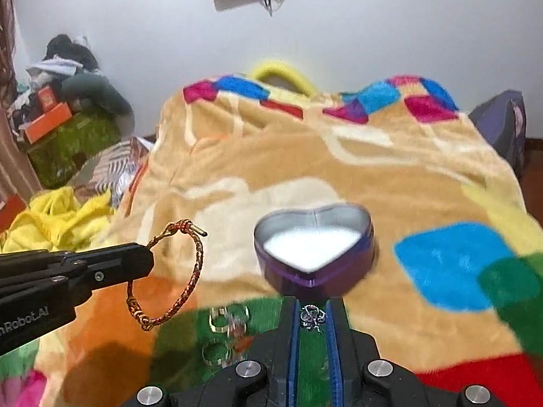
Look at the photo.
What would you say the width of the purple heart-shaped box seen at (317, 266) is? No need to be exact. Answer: Looks like 9 centimeters.
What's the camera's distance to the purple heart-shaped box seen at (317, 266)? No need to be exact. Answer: The camera is 21 centimeters from the purple heart-shaped box seen at (317, 266).
